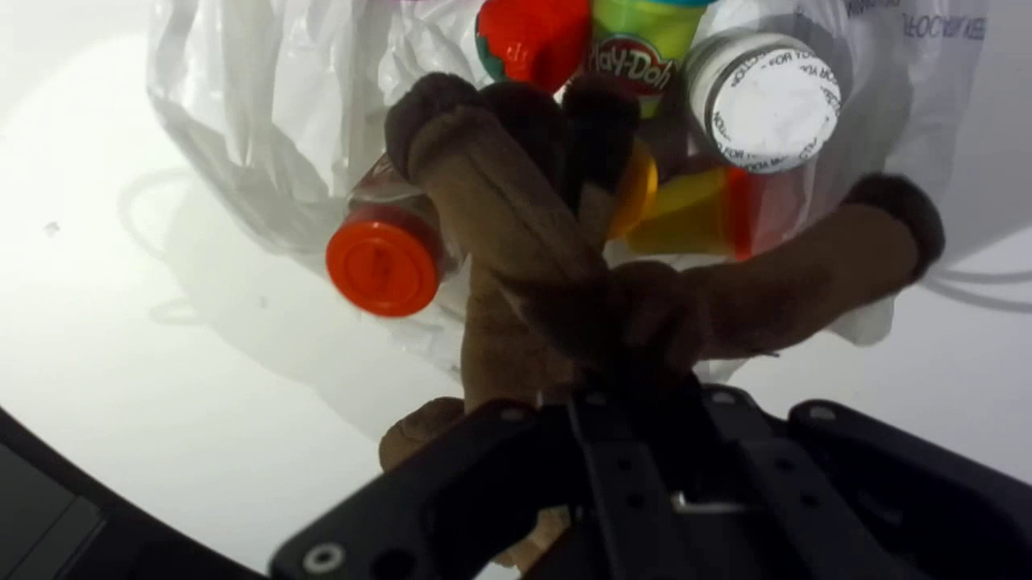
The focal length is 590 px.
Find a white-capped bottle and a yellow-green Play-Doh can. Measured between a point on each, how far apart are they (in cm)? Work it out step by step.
White-capped bottle: at (773, 105), depth ≈ 20.3 cm
Yellow-green Play-Doh can: at (643, 44), depth ≈ 22.2 cm
Difference in the image plane ≈ 5.0 cm
Depth difference = 22.2 - 20.3 = 1.9 cm
Straight-line distance = √(difference in the image plane² + depth difference²) = √(5.0² + 1.9²) = 5.3 cm
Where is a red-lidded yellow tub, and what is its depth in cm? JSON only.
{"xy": [684, 216], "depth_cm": 26.3}
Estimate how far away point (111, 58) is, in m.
0.30
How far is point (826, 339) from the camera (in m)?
0.35
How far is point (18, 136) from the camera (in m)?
0.34
